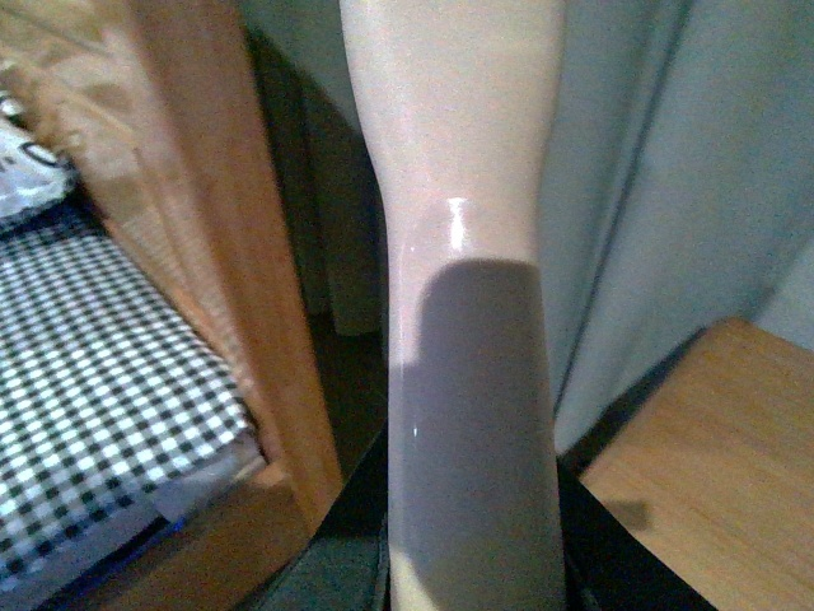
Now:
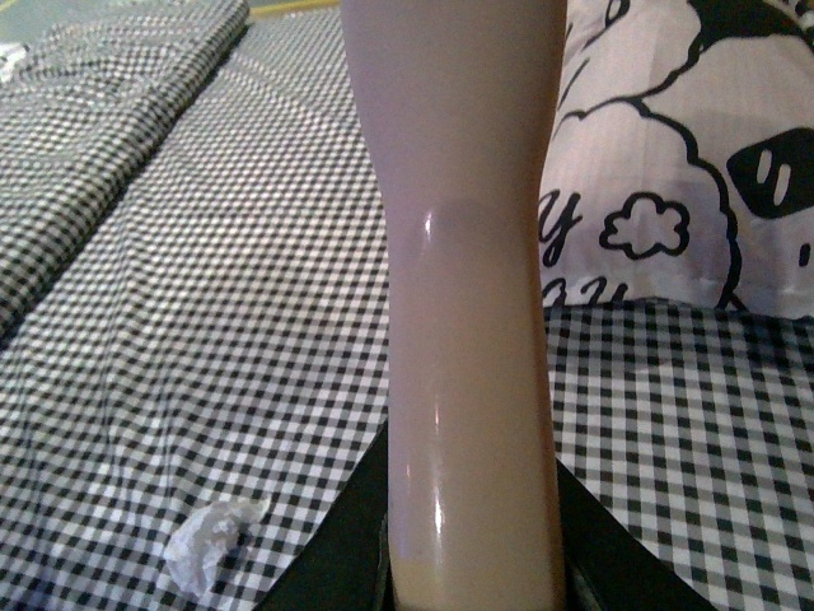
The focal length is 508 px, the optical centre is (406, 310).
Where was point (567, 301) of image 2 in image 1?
hidden
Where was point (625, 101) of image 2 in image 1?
hidden
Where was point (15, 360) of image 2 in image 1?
out of view
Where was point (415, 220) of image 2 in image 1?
moved
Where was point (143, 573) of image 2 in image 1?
on the gripper
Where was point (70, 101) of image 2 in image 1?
out of view
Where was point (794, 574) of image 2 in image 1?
on the gripper
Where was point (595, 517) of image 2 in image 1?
on the gripper
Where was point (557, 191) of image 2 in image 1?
hidden
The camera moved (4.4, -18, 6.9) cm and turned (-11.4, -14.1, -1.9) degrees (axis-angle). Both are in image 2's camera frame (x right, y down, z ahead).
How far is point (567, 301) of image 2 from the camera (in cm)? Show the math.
In image 1: hidden, so can't triangulate
Depth ≈ 46.9 cm
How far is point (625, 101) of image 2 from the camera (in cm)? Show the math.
In image 1: hidden, so can't triangulate
Depth ≈ 45.9 cm
